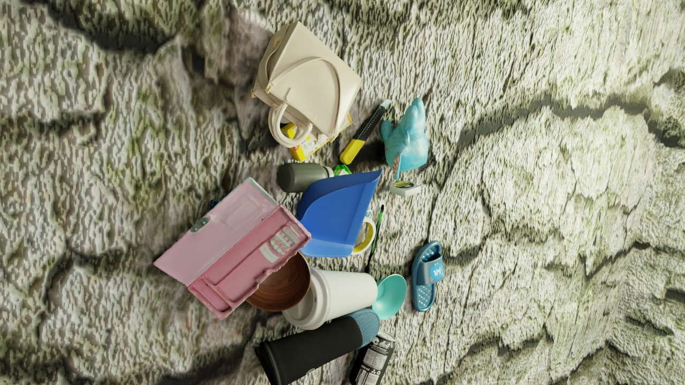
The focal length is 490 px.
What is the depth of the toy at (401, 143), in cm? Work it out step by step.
Opposite edges: (419, 98), (394, 179)
Physical size across the view ≈ 19.2 cm
Size in the image = √((419 − 394)² + (179 − 98)²) = 85 px
Depth = focal length × physical size / size in the image = 490 × 19.2 / 85 = 110.7 cm
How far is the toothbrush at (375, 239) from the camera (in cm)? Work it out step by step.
Opposite edges: (383, 204), (366, 273)
Physical size across the view ≈ 17.4 cm
Size in the image = √((383 − 366)² + (273 − 204)²) = 71 px
Depth = focal length × physical size / size in the image = 490 × 17.4 / 71 = 120.1 cm
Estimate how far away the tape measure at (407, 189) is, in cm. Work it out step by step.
Opposite edges: (389, 188), (421, 189)
Physical size across the view ≈ 7.7 cm
Size in the image = √((421 − 389)² + (189 − 188)²) = 32 px
Depth = focal length × physical size / size in the image = 490 × 7.7 / 32 = 117.9 cm
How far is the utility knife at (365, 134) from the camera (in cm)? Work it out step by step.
Opposite edges: (388, 99), (342, 163)
Physical size across the view ≈ 17.5 cm
Size in the image = √((388 − 342)² + (163 − 99)²) = 79 px
Depth = focal length × physical size / size in the image = 490 × 17.5 / 79 = 108.5 cm
